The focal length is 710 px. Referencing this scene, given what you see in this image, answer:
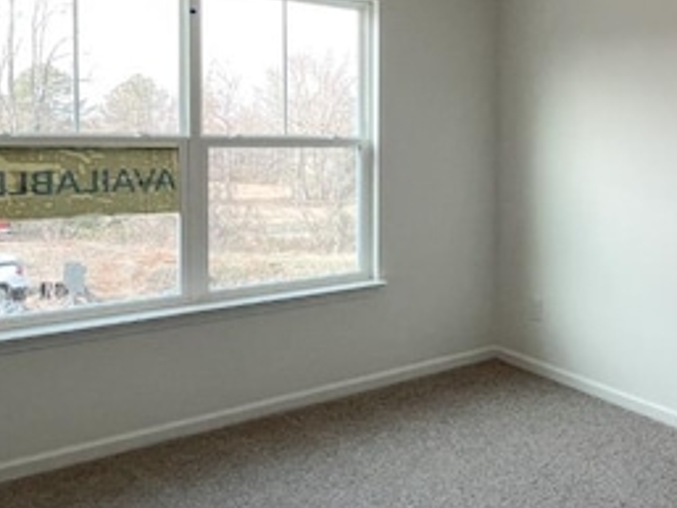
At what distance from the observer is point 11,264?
3265 millimetres

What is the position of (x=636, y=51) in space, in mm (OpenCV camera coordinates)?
(1495, -1016, 3243)

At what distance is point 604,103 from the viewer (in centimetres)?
346

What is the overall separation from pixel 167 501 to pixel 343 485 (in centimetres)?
65

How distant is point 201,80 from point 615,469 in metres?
2.54

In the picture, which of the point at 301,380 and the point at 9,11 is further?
the point at 301,380

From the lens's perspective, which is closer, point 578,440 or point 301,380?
point 578,440

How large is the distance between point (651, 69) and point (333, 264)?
1.96 metres

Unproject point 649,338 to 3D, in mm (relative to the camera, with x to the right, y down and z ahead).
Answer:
(1561, 424, 3353)

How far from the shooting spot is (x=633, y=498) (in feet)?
8.64

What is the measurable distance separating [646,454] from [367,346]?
5.18 ft

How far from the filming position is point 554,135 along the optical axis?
3.82 meters

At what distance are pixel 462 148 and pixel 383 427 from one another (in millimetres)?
1653

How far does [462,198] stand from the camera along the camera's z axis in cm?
418

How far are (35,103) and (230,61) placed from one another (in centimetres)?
84

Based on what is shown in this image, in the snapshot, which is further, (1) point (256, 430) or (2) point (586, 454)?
(1) point (256, 430)

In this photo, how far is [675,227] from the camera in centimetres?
315

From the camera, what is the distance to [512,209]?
165 inches

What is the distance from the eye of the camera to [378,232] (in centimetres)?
395

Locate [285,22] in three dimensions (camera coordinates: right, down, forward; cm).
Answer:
(-24, -119, 365)

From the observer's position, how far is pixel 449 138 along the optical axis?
4074mm
